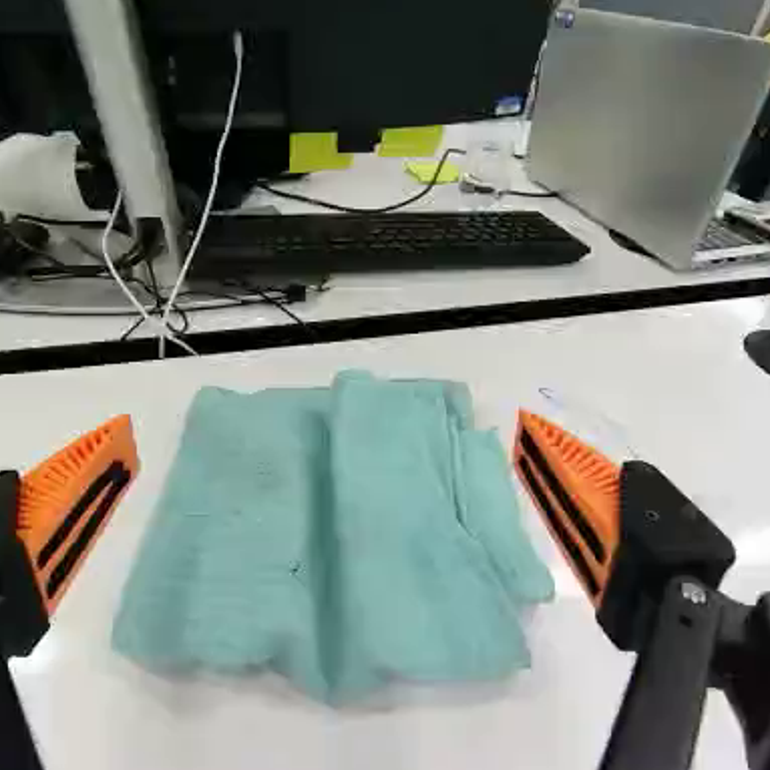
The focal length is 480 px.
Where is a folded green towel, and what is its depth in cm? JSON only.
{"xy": [326, 543], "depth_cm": 27.3}
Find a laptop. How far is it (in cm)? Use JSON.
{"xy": [648, 121], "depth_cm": 52.5}
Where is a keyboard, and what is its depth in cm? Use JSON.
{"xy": [389, 242], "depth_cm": 52.6}
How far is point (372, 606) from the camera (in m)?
0.241
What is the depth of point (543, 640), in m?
0.250
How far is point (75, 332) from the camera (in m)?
0.438
